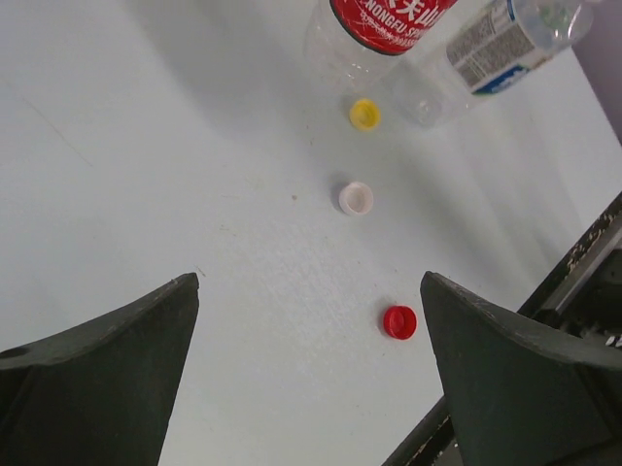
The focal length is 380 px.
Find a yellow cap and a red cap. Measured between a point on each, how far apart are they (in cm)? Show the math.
Yellow cap: pixel (364, 114), depth: about 38.4 cm
Red cap: pixel (399, 321), depth: about 37.0 cm
Gap in the image plane: about 21.0 cm
Depth gap = 38.4 - 37.0 = 1.4 cm
Distance = sqrt(gap in the image plane^2 + depth gap^2) = sqrt(21.0^2 + 1.4^2) = 21.0 cm
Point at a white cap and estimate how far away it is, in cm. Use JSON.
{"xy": [356, 197], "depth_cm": 36.6}
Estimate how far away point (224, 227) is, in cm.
31.5
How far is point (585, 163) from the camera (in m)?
0.537
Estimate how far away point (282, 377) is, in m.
0.318
